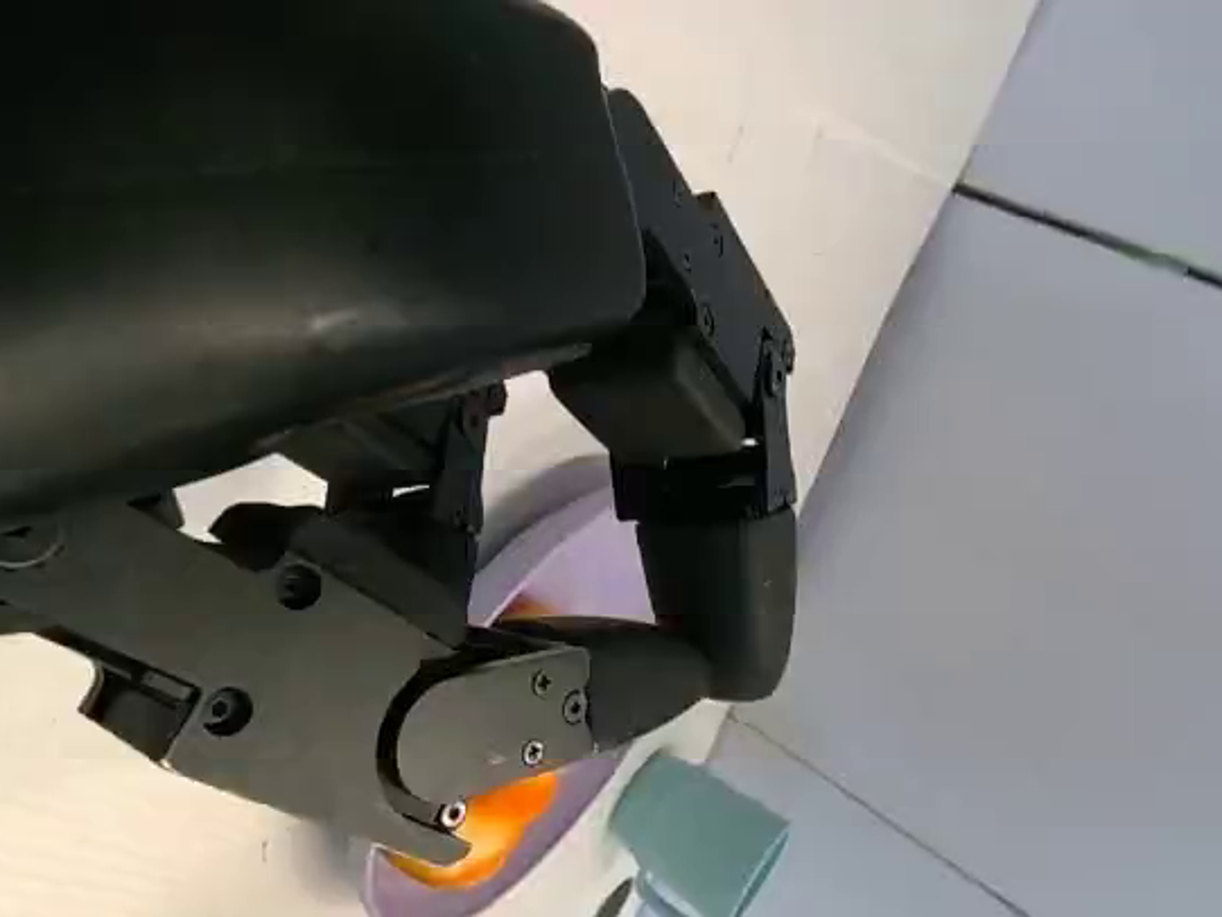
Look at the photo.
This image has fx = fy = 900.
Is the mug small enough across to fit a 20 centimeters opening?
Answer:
Yes
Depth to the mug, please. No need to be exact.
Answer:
52 centimeters
